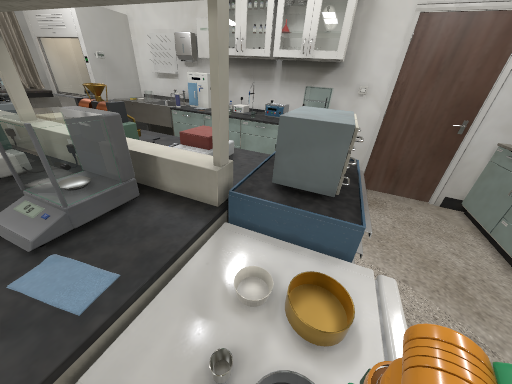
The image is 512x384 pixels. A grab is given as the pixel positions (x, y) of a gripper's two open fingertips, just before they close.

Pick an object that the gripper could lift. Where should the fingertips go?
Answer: [[252, 316], [254, 296]]

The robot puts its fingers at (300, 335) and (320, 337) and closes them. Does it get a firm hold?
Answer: No

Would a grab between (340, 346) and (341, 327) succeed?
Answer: No

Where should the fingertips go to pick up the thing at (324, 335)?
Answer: [[310, 349], [317, 327]]

